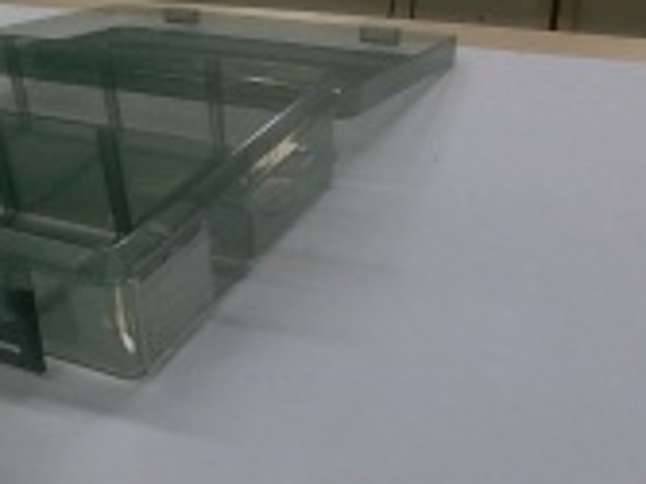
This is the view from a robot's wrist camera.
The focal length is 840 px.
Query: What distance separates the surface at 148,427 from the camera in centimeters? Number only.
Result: 20.0
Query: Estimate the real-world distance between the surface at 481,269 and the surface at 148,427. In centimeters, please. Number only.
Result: 11.3
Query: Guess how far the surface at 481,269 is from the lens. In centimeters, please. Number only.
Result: 25.7
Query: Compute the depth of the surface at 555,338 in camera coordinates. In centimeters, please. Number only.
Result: 22.6
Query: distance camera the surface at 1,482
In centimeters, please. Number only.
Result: 18.5
